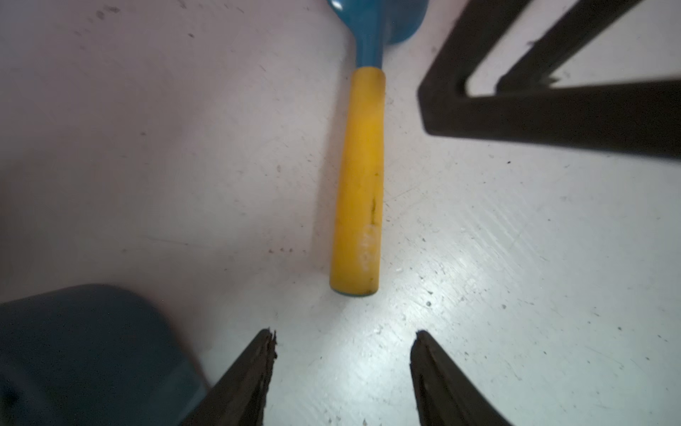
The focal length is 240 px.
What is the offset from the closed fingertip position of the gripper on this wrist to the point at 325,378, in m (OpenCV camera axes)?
(-0.009, 0.040, 0.041)

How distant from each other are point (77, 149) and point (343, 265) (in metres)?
0.15

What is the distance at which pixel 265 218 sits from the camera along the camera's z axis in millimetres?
130

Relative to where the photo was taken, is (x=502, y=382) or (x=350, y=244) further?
(x=502, y=382)

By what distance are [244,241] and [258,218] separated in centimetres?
1.4

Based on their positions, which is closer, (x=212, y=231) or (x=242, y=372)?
(x=242, y=372)

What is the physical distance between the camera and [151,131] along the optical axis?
12.6 cm

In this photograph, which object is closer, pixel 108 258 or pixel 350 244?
pixel 350 244

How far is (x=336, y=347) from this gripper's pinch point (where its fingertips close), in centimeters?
4.6

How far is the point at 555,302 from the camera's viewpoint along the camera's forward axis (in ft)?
0.46

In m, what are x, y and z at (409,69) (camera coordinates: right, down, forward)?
(0.037, -0.071, 0.129)

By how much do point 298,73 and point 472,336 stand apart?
0.555ft

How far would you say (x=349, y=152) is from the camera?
0.11m

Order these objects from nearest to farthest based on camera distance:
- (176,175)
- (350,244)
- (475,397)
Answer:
(475,397) → (350,244) → (176,175)

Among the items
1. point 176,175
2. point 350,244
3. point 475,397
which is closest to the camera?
point 475,397

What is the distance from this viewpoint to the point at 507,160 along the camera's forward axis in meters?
0.13

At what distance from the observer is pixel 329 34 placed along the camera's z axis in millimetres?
127

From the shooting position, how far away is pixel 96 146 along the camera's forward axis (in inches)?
4.95

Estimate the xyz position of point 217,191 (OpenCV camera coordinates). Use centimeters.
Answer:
(-6.7, -0.9, 12.9)

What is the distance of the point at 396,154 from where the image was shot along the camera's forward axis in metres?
0.13

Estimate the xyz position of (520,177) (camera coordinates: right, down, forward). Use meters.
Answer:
(0.101, -0.017, 0.134)

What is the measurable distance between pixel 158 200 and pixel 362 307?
12.4 cm

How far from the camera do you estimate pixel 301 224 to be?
0.13 meters

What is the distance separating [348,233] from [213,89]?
101 millimetres

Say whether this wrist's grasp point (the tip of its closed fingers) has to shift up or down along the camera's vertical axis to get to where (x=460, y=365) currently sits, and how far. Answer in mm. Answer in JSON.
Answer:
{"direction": "down", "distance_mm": 34}

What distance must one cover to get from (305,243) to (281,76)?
8.5 cm

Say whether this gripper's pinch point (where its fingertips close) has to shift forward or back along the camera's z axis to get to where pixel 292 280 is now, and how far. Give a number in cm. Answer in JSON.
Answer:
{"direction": "forward", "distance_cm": 3.7}
